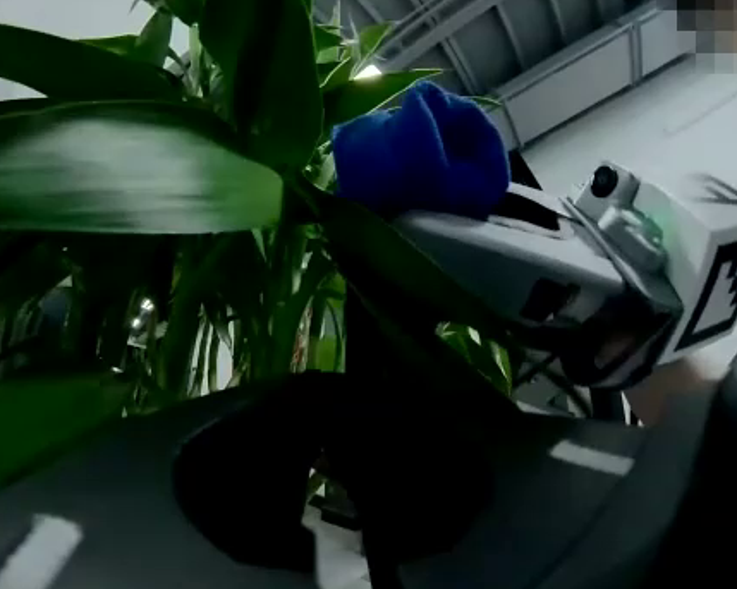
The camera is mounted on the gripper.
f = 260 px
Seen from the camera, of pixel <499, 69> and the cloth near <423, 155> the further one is pixel <499, 69>.
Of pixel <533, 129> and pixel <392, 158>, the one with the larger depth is pixel <533, 129>.
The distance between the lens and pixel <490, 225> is 97 millimetres.
